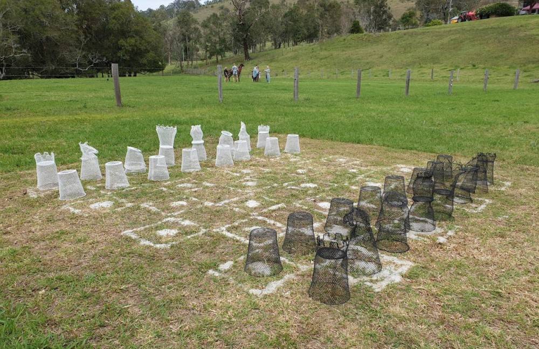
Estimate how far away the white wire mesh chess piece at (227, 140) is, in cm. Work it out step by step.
Opposite edges: (221, 131), (232, 147)
Real size ≈ 36.8 cm
Size in the image = √((232 − 221)² + (147 − 131)²) = 19 px
Focal length ≈ 380 px
Distance = focal length × real size ÷ size in the image = 380 × 36.8 ÷ 19 = 736.0 cm
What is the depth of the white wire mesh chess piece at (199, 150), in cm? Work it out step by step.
Opposite edges: (197, 140), (201, 161)
Real size ≈ 38.3 cm
Size in the image = √((201 − 197)² + (161 − 140)²) = 21 px
Distance = focal length × real size ÷ size in the image = 380 × 38.3 ÷ 21 = 693.0 cm
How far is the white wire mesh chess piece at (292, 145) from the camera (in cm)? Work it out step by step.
Opposite edges: (292, 134), (292, 153)
Real size ≈ 39.2 cm
Size in the image = 153 − 134 = 19 px
Distance = focal length × real size ÷ size in the image = 380 × 39.2 ÷ 19 = 784.0 cm
